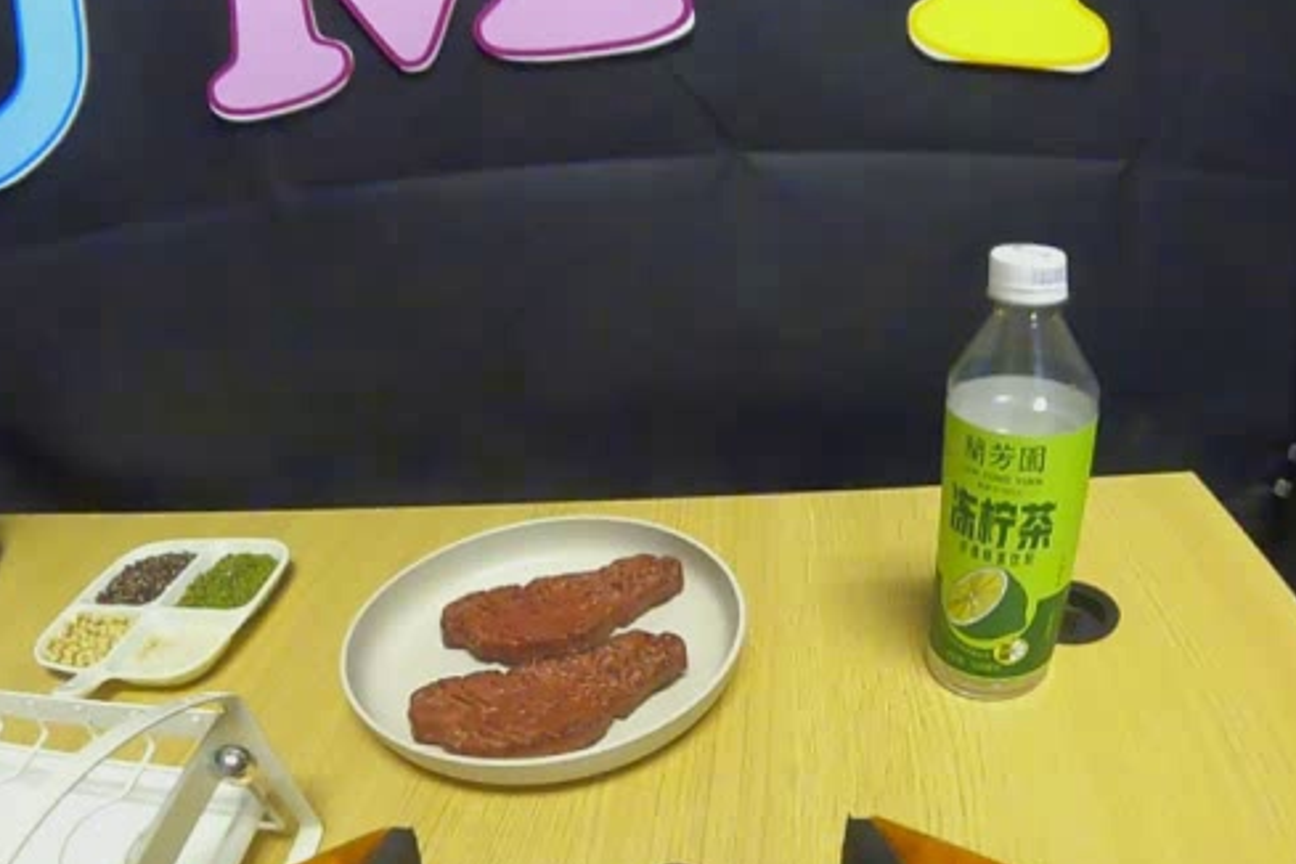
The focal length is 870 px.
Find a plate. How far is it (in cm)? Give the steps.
Location: (393, 653)
Opposite edges: (346, 680), (745, 623)
Size in the image = sqrt((745 - 346)^2 + (680 - 623)^2) = 403 px
Real size: about 19.2 cm
Depth = focal length * real size / size in the image = 870 * 19.2 / 403 = 41.4 cm
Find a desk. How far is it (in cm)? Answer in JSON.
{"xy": [1167, 775], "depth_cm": 28.1}
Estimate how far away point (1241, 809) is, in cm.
25.4
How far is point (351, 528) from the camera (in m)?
0.562
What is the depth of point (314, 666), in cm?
42.9
